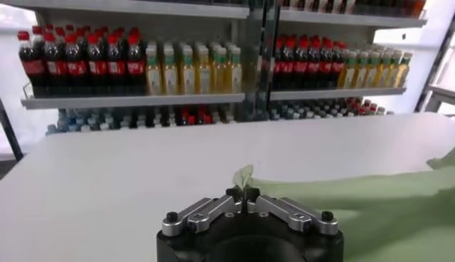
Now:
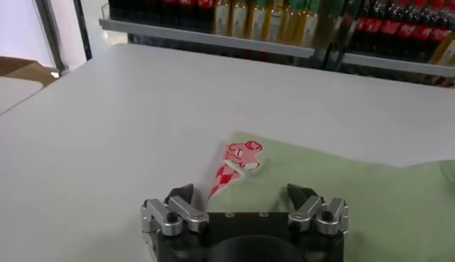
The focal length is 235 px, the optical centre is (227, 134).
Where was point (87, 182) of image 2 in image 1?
out of view
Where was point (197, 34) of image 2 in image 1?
[132, 99]
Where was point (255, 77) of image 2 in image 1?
[194, 146]
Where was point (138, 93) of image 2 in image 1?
[79, 195]
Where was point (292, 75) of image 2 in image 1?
[227, 134]
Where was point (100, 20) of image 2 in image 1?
[23, 101]
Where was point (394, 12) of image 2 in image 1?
[301, 55]
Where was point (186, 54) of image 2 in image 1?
[124, 133]
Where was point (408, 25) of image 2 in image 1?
[313, 63]
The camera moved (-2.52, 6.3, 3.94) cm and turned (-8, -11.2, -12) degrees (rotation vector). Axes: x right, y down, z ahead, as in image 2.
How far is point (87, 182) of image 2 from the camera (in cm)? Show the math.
In image 1: out of view, so can't triangulate
Depth ≈ 22.6 cm
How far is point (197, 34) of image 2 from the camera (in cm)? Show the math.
In image 1: (132, 99)
Lens distortion: small
Without the rotation = (132, 99) rotated by (8, 11.2, 12) degrees = (192, 53)
Disparity in y = 53 - 34 = 19 px
Pixels from centre = 53 - 134 = -81 px
Depth = (focal length * move down - pixels from centre * move ahead) / disparity = (235 * 6.3 - (-81) * 3.94) / 19 = (1480.5 - (-319.14)) / 19 = 1799.64 / 19 = 94.7 cm
